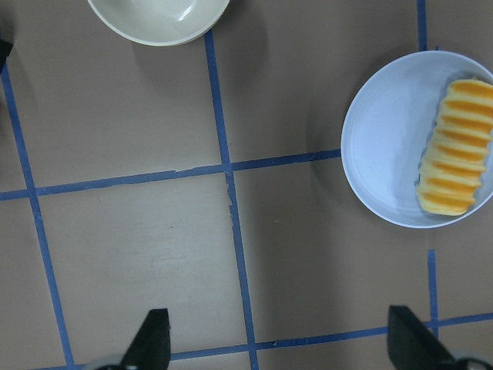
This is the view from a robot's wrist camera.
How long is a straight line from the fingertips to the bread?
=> 32.2 cm, roughly.
